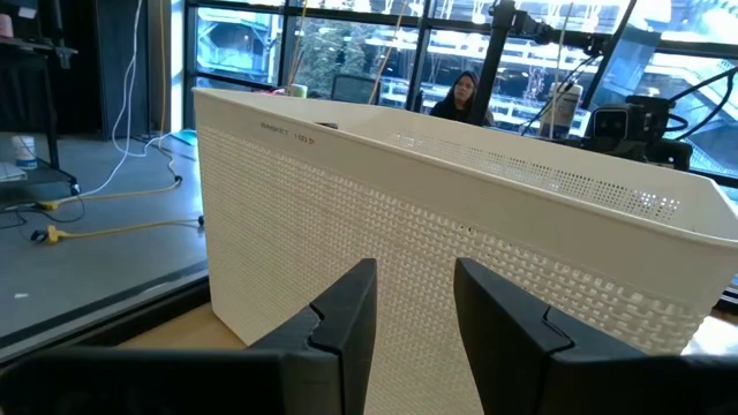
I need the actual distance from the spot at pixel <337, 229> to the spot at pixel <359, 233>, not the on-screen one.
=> 1.8 cm
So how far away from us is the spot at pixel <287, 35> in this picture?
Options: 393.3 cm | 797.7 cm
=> 393.3 cm
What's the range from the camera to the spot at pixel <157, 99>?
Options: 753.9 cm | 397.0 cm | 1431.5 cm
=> 397.0 cm
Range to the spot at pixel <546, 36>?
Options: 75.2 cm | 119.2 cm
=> 119.2 cm
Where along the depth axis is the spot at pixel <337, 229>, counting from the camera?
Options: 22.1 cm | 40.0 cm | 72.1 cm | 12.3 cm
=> 22.1 cm
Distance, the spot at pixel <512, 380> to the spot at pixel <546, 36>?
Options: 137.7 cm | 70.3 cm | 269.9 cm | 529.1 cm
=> 137.7 cm
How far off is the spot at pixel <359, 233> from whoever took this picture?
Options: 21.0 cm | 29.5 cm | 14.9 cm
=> 21.0 cm
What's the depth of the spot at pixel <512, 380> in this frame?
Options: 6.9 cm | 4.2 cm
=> 6.9 cm
